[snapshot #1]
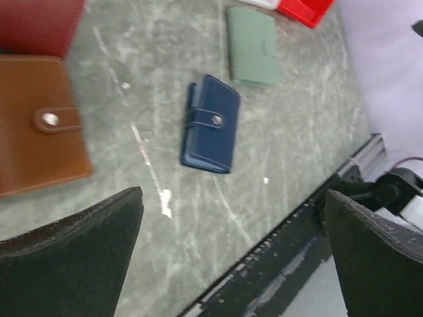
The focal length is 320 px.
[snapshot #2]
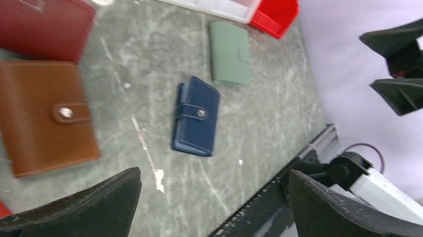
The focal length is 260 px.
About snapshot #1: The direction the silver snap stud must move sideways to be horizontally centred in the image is right.
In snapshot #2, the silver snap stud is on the left.
